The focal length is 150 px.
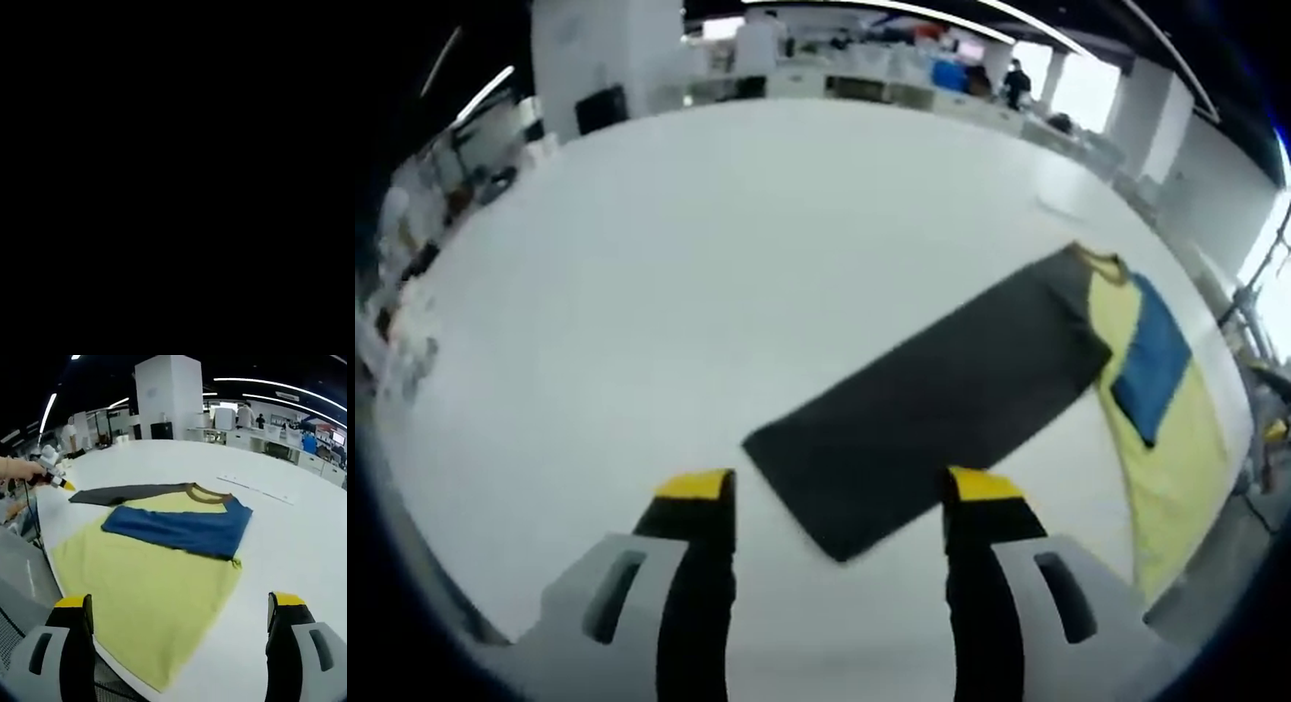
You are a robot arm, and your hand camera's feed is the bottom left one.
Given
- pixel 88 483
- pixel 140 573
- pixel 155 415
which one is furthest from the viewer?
pixel 155 415

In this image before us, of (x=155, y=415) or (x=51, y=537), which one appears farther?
(x=155, y=415)

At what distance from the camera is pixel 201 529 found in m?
0.31

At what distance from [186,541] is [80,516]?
34.0cm

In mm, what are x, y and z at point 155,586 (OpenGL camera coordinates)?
(-30, -91, -231)

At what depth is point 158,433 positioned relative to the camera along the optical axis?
8.160 ft

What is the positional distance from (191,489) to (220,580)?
29.4 centimetres

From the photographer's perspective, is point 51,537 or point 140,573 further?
point 51,537

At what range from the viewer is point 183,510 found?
372 mm

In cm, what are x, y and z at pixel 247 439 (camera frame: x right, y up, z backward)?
(109.4, 134.5, -181.4)

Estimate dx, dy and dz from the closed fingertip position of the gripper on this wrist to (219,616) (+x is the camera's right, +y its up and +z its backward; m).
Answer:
(0.047, -0.069, -0.055)

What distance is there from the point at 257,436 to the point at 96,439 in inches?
224.27

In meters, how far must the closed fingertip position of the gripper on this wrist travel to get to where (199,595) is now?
0.10

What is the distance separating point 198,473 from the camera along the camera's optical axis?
0.56m

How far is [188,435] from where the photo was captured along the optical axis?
2.65 meters

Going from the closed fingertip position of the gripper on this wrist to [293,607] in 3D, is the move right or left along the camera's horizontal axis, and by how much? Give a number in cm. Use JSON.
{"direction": "right", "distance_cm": 5.9}

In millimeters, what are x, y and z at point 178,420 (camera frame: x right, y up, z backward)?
(66, 2028, -2355)

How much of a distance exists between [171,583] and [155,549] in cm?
8.1

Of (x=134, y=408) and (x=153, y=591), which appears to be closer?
(x=153, y=591)

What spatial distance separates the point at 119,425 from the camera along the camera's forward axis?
15.602 feet

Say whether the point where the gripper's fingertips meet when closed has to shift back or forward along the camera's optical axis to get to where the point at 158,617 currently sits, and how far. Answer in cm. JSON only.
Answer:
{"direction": "forward", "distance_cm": 6.4}

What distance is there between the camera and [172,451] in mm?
872

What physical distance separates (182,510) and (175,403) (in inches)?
112.67

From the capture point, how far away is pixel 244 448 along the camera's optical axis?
6.350 ft

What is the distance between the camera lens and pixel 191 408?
2402 millimetres

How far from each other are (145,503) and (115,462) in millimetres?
590

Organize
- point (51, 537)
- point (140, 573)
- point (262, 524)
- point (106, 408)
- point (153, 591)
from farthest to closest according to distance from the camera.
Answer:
point (106, 408) → point (51, 537) → point (262, 524) → point (140, 573) → point (153, 591)
